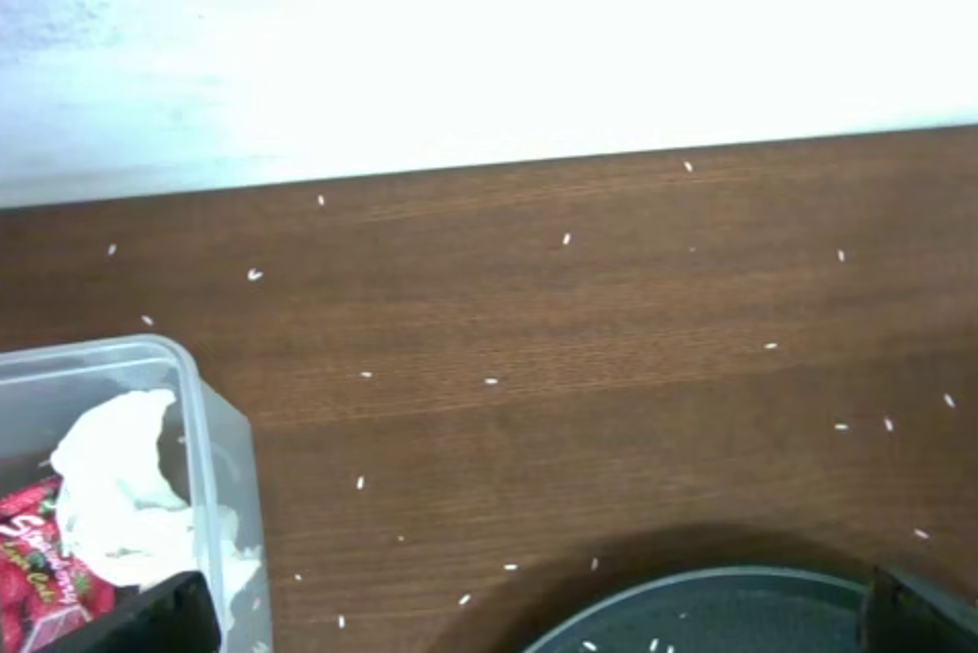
[request] Suppose a haze effect is added that grows stronger toward the bottom of the picture; which of the crumpled tissue near (119, 482) or the red wrapper near (41, 580) looks hazier?
[reply] The red wrapper
[request] Would turning the camera right swing it away from or toward the crumpled tissue near (119, 482)?
[reply] Away from
[request] If this photo were mirrored left to right, would the crumpled tissue near (119, 482) end up on the left half?
[reply] No
